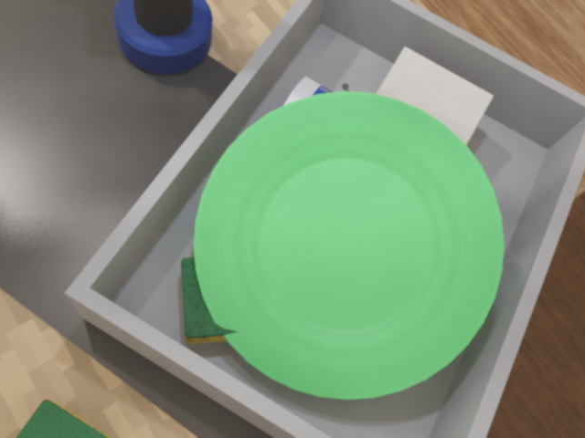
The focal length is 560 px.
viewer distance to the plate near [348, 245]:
0.440 meters
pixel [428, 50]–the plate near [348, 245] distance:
0.247 meters
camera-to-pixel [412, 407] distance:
0.464 meters
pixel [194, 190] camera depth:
0.505 meters
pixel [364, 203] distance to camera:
0.440 meters
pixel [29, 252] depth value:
0.464 meters
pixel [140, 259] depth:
0.466 meters
